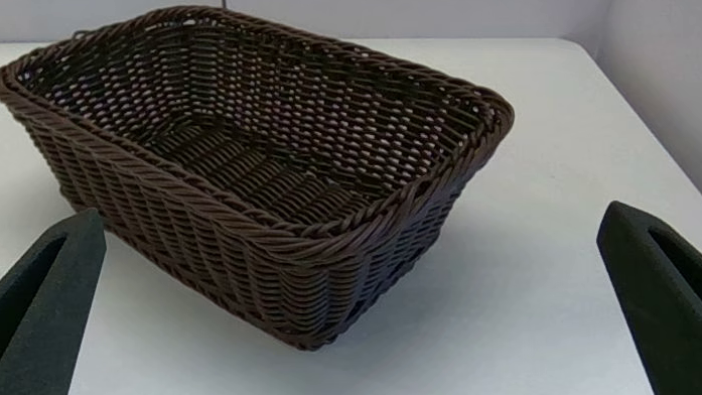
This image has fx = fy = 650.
> The dark brown basket seen at (259, 160) vs the point at (548, 312), which is nearer the lens?
A. the dark brown basket seen at (259, 160)
B. the point at (548, 312)
B
> In this picture, how far from the camera is the point at (120, 282)?
A. 39 cm
B. 177 cm
C. 83 cm
A
> What's the camera's distance to the point at (237, 17)?
A. 50 cm
B. 184 cm
C. 26 cm
D. 96 cm
A
> Which of the point at (306, 335) or the point at (691, 84) is the shorter distance from the camera?
A. the point at (306, 335)
B. the point at (691, 84)
A
